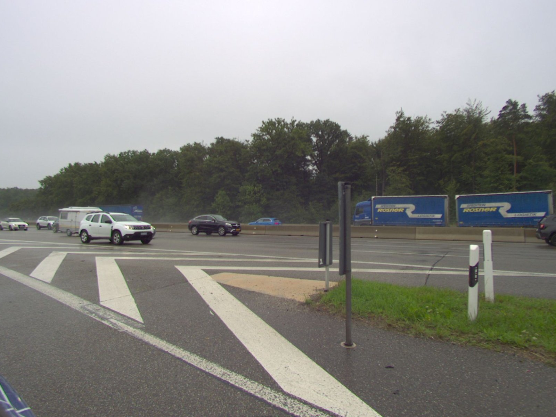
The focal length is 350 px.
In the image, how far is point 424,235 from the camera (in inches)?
919

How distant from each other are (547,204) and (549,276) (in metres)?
31.5

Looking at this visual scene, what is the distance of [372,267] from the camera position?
349 inches

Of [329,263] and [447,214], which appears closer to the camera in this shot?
[329,263]

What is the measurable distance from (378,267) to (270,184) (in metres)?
71.3

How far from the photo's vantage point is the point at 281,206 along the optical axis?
7633 cm

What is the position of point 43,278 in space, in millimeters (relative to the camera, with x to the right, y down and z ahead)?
(-5185, 1504, 7548)

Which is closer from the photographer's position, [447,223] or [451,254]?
[451,254]

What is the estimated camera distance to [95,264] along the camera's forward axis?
30.4 feet

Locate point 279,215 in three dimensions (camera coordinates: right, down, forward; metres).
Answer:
(0.26, 1.52, 78.40)

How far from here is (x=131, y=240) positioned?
58.4 ft

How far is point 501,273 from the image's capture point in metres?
7.66

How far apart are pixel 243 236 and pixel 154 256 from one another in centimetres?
1964

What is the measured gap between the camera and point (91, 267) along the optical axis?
29.0ft

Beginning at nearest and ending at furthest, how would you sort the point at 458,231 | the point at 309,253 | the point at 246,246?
the point at 309,253 < the point at 246,246 < the point at 458,231

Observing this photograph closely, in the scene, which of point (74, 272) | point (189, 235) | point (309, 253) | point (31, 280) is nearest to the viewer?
point (31, 280)

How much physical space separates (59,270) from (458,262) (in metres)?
10.6

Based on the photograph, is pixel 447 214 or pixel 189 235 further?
pixel 447 214

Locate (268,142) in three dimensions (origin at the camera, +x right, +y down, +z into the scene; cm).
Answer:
(-225, -1480, 7958)

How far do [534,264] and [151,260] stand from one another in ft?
34.6

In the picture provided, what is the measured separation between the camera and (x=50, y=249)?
1463cm

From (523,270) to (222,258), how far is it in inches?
309

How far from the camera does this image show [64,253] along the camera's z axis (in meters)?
12.8
